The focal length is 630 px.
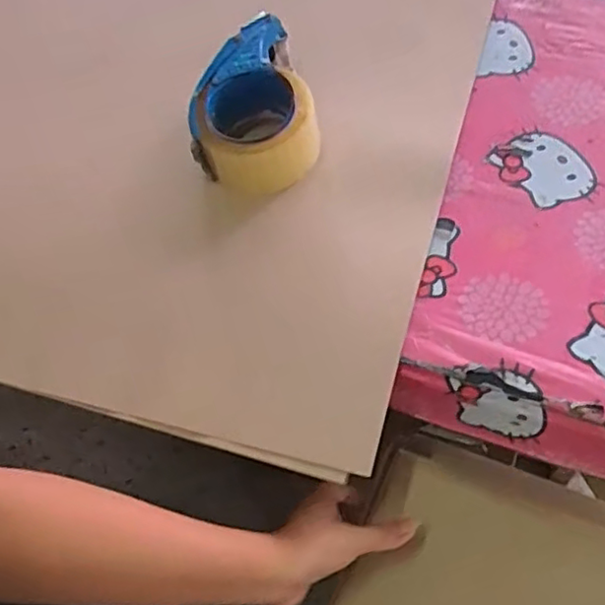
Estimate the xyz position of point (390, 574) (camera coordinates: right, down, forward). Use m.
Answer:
(0.100, 0.302, 0.681)

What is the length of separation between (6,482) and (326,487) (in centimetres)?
26.0

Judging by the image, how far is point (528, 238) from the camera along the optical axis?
0.513 meters

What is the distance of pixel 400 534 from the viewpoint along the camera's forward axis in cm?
47.8

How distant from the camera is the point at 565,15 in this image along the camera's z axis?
63.9 centimetres

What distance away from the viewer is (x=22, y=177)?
126.7cm

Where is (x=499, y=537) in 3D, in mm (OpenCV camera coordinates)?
(217, 258, 669)

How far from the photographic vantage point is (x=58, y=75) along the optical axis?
3.555ft

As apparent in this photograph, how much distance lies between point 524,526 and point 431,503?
103 mm

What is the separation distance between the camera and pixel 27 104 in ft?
3.735

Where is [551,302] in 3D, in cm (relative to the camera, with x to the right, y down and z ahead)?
(19.3, 0.2, 47.8)

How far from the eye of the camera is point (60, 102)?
44.78 inches

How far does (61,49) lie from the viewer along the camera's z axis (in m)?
1.038

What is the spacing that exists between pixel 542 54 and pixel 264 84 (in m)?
0.275

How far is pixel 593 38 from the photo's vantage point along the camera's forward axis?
612mm
